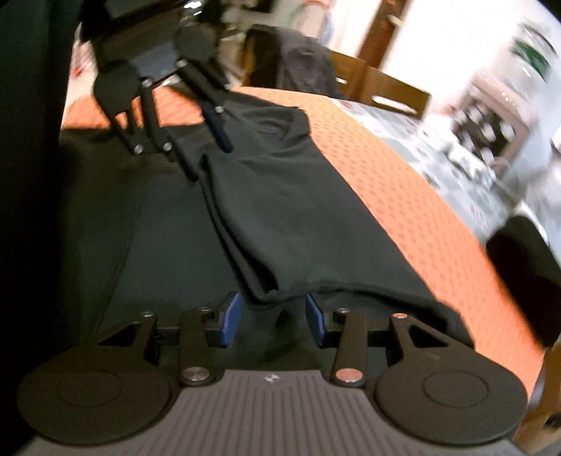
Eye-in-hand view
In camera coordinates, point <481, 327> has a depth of 9.9 in.
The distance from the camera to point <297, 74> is 29.9 in.
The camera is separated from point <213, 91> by 8.9 in.
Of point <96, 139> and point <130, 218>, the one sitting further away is point <96, 139>.
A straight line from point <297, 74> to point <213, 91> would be 26.9 in long.
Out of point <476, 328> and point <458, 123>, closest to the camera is point <476, 328>.
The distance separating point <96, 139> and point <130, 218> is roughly 5.9 in.
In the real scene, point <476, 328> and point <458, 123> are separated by 31.5 in, point to point.
